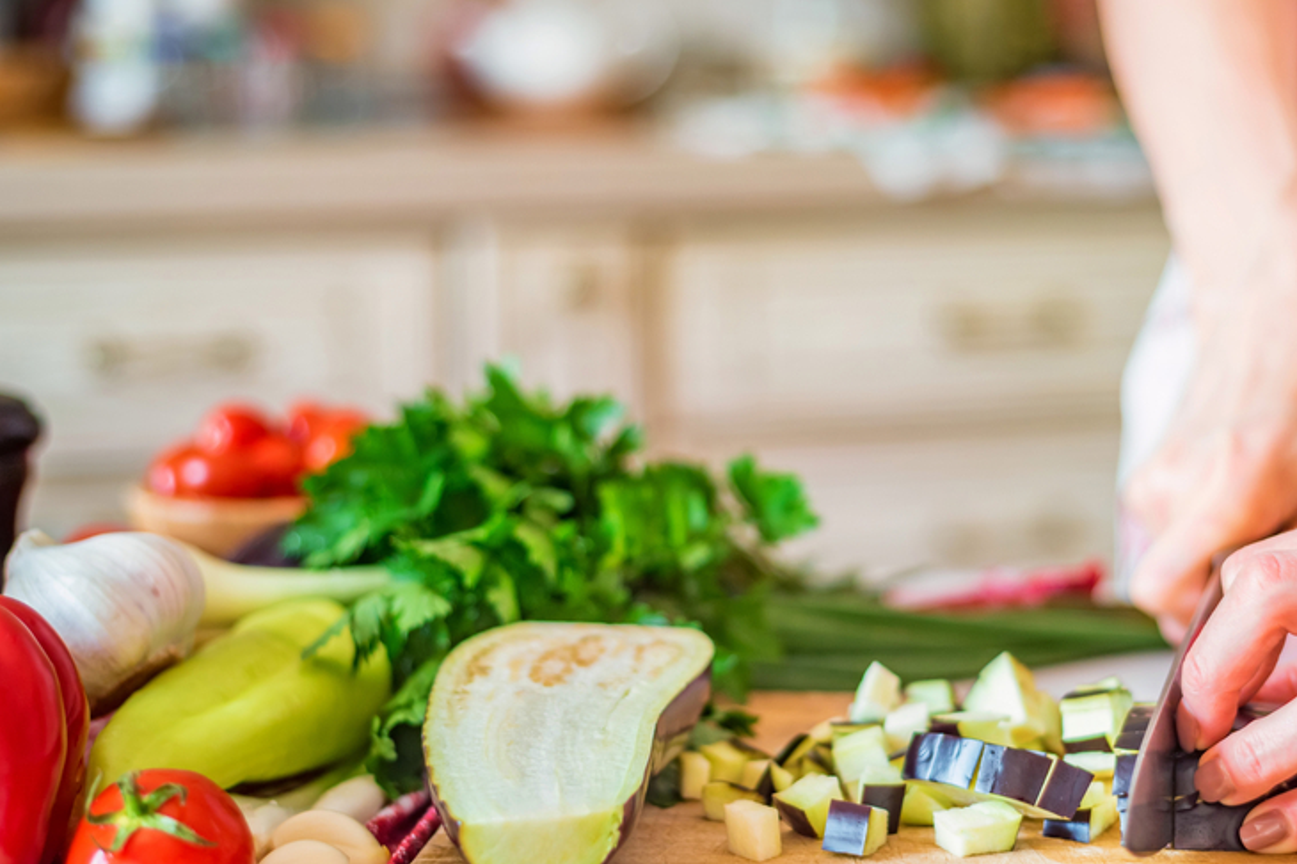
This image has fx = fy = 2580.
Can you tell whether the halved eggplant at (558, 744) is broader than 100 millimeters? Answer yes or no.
No.
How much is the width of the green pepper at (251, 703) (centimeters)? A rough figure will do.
Somewhere near 6 centimeters.
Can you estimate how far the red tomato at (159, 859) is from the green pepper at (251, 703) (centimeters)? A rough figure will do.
I get 12 centimeters.
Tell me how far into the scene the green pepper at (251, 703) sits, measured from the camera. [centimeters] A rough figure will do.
Looks like 95 centimeters.
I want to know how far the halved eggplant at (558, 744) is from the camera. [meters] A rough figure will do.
Estimated at 0.89 meters.
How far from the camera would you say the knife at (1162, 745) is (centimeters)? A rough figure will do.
Roughly 90 centimeters.
